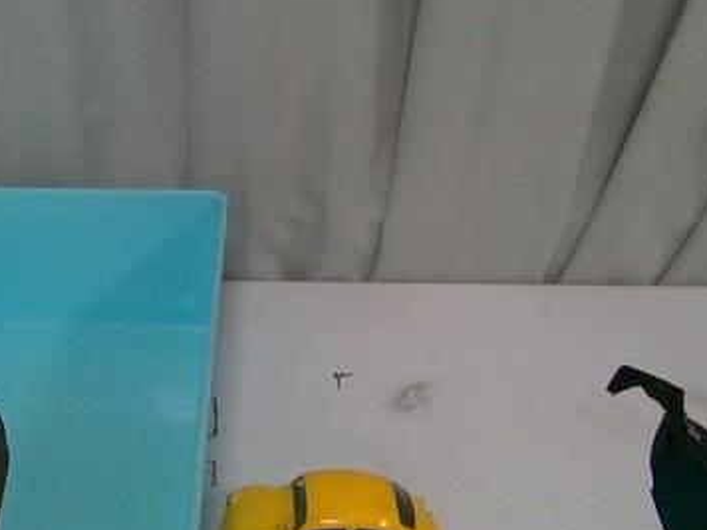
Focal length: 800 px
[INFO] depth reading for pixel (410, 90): 19.8 inches
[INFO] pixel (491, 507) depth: 17.3 inches
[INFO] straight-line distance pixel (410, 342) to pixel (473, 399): 2.5 inches
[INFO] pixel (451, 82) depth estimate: 19.7 inches
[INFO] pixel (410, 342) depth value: 21.8 inches
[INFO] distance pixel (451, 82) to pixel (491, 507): 9.9 inches
